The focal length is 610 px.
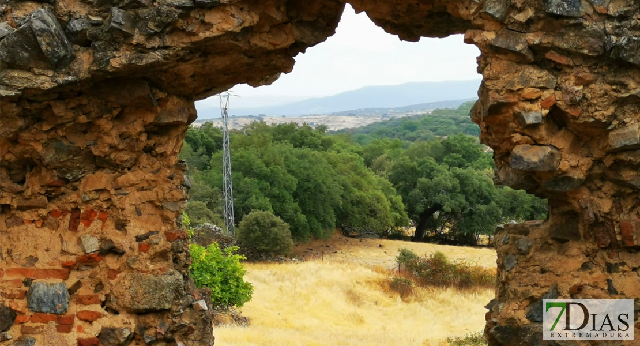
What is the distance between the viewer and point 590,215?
4.26m

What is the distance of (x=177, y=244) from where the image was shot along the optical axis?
5.05 meters

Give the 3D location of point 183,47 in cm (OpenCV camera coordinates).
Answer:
(-100, -91, 444)

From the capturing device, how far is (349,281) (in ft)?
56.3

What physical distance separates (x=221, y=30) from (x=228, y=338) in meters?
6.53

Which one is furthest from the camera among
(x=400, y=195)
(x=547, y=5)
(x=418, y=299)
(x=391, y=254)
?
(x=400, y=195)

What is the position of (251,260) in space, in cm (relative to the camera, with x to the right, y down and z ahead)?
(-254, 324, 2245)

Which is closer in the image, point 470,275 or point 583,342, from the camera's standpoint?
point 583,342

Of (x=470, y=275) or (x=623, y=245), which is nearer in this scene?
(x=623, y=245)

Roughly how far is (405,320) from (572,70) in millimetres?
10369

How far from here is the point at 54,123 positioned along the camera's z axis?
4648 millimetres

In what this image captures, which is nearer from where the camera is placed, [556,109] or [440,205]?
[556,109]

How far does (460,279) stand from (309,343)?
9300 mm

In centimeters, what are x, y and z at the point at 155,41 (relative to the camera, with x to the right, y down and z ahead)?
(-119, -95, 441)

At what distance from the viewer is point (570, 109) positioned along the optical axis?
4.07 m

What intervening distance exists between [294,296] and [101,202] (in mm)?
10804

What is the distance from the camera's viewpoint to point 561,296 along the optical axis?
4367 millimetres

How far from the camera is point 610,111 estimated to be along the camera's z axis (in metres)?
4.04

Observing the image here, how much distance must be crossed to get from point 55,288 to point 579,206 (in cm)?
392

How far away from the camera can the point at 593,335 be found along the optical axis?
4246mm

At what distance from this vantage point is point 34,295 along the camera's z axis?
462 cm

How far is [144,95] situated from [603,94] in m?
3.30

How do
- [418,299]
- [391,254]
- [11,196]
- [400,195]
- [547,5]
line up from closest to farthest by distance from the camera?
[547,5] → [11,196] → [418,299] → [391,254] → [400,195]
